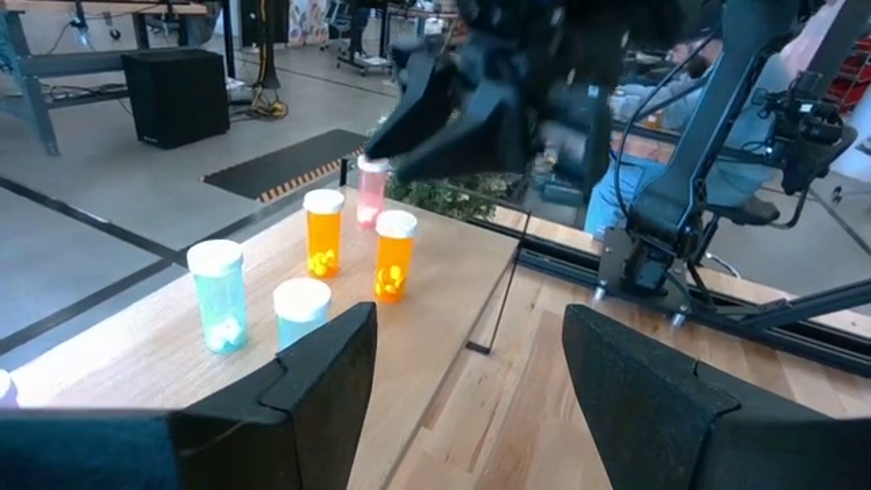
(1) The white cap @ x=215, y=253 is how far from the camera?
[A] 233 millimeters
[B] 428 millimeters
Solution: A
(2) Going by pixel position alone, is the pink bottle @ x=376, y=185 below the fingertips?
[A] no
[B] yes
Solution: A
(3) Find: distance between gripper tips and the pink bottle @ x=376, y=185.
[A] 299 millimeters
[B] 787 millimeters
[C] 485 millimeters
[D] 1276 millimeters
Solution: A
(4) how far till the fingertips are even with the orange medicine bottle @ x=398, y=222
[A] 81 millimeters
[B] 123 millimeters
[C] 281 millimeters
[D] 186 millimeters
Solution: D
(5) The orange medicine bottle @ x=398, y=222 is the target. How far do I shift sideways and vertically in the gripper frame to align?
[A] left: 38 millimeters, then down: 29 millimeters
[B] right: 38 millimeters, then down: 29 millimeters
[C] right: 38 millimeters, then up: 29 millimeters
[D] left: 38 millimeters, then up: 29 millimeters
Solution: A
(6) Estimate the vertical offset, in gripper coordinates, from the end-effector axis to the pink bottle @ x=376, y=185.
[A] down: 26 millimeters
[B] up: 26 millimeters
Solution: A
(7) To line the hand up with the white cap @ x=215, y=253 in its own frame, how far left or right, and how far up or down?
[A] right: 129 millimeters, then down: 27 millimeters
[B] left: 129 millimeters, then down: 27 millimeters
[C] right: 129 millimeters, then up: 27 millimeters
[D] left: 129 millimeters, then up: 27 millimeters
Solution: B
